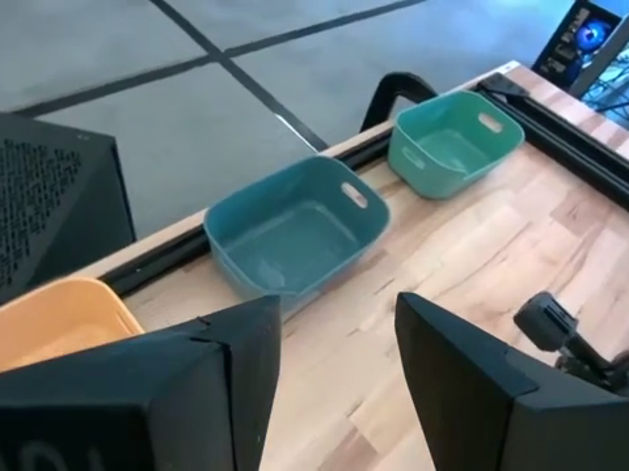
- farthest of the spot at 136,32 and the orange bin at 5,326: the spot at 136,32
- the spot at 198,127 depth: 6 feet
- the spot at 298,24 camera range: 8 feet
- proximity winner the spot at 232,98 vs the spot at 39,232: the spot at 39,232
